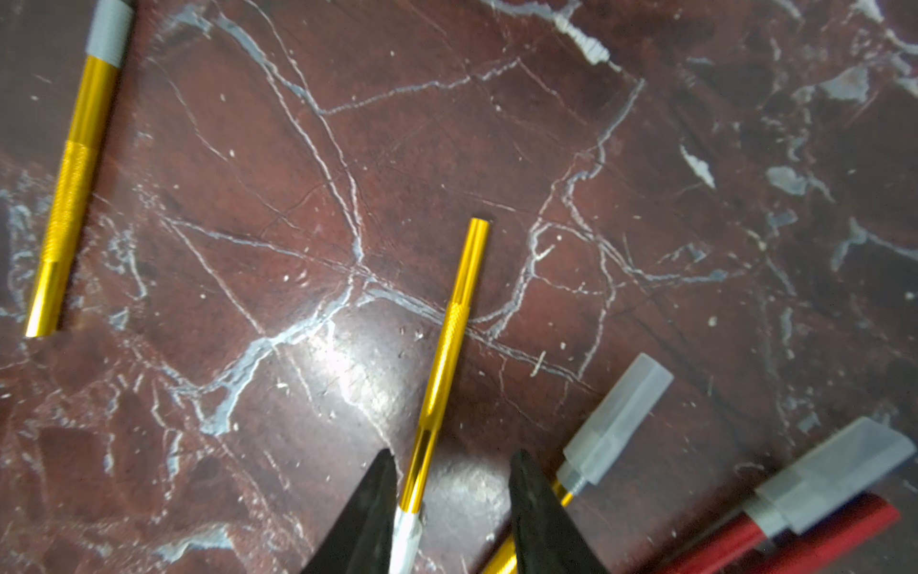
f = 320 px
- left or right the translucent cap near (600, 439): right
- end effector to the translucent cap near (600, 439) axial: 0.007 meters
